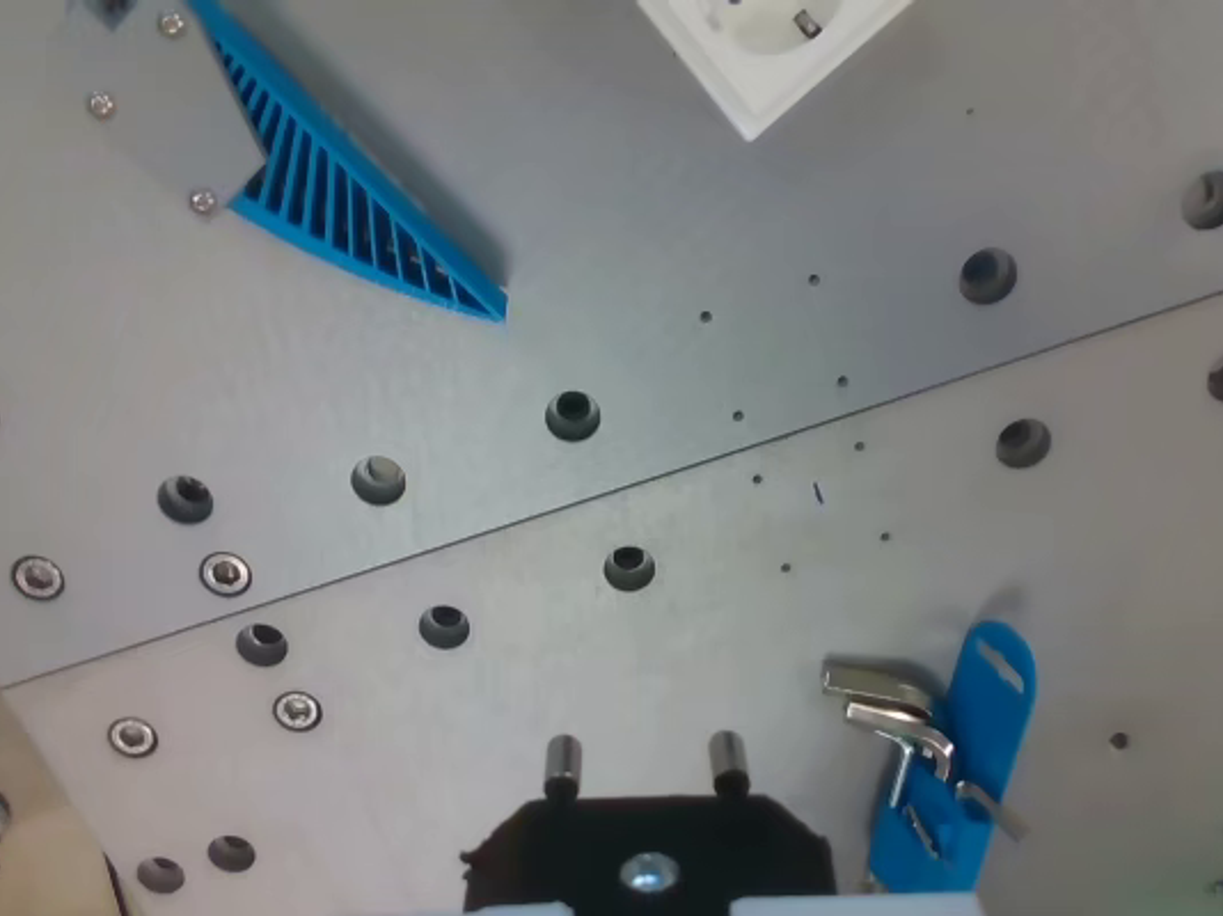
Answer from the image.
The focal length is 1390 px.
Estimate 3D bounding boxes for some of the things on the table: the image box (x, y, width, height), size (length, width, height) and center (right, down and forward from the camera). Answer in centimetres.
1. blue plastic holder: [868, 621, 169, 272], [10.8, 2.6, 4.5], [12.4, 11.3, 49.5] cm

